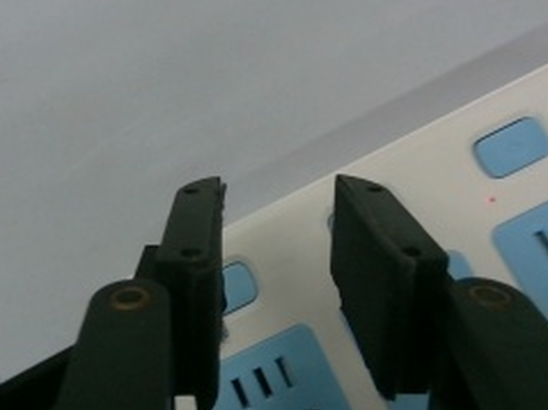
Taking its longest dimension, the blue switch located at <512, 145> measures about 1.9 centimetres.
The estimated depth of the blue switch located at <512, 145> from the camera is 12.7 centimetres.
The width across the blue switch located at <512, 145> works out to 1.2 centimetres.
